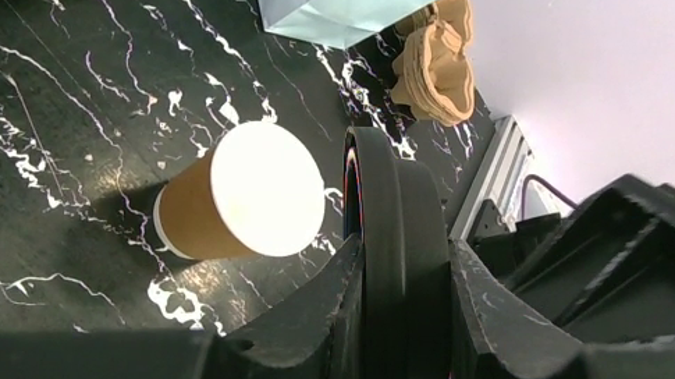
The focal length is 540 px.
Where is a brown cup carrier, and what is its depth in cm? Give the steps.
Pixel: (432, 101)
Edge pixels: (432, 22), (432, 119)
Size in the image = 119 - 22 = 97 px
Physical size ≈ 11.1 cm
Depth = focal length × physical size / size in the image = 540 × 11.1 / 97 = 61.8 cm
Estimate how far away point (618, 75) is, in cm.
81.9
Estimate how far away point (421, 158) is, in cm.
66.4
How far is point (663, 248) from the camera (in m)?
0.171
